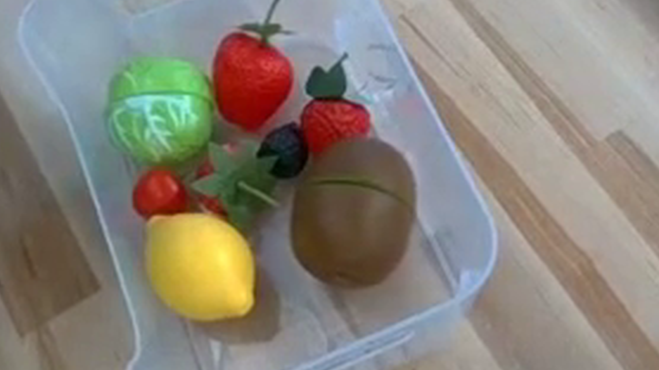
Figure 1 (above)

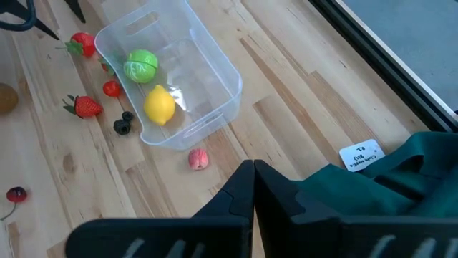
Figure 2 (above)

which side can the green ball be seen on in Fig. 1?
left
